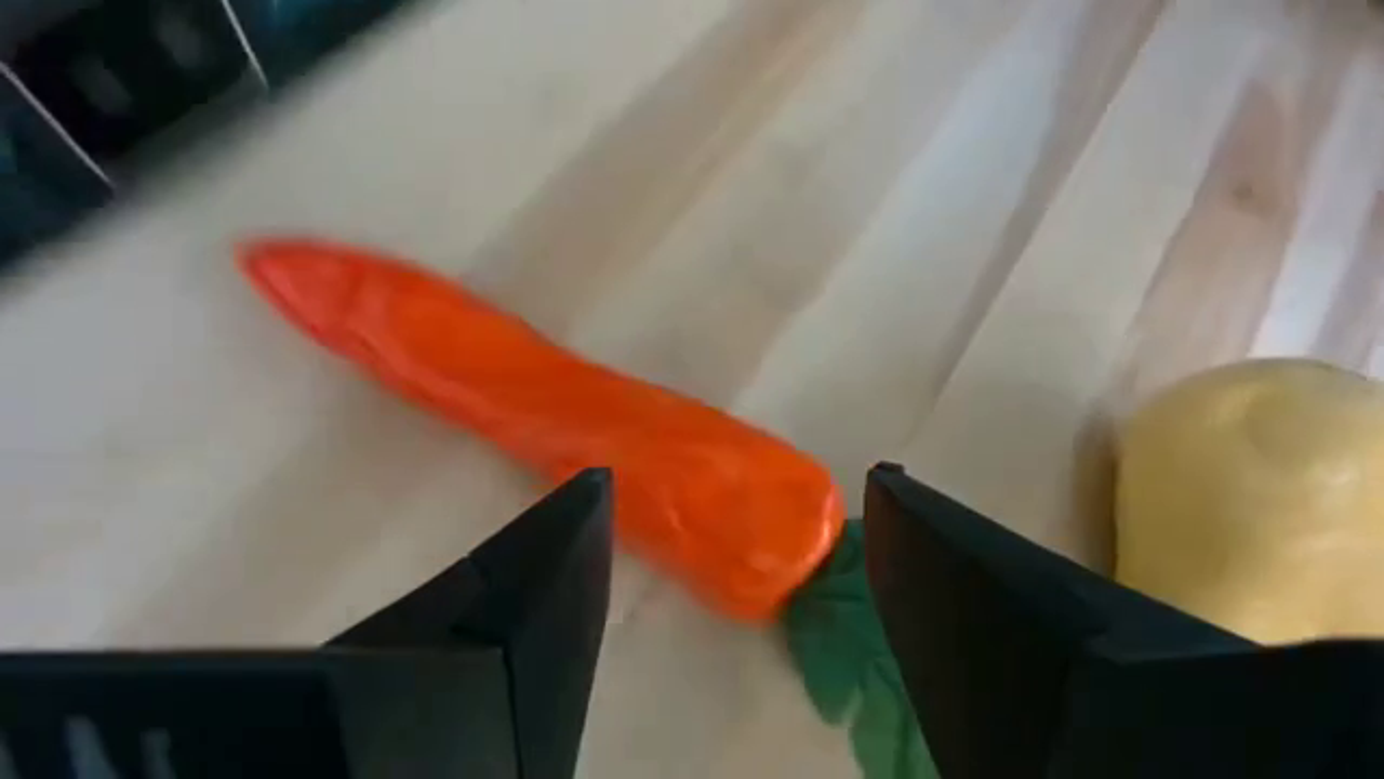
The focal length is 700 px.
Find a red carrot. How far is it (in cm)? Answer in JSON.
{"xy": [727, 500], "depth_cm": 14.7}
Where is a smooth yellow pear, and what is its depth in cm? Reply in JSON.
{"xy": [1251, 446], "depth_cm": 16.3}
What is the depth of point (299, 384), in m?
0.168
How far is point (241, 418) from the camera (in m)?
0.162
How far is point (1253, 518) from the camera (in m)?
0.161
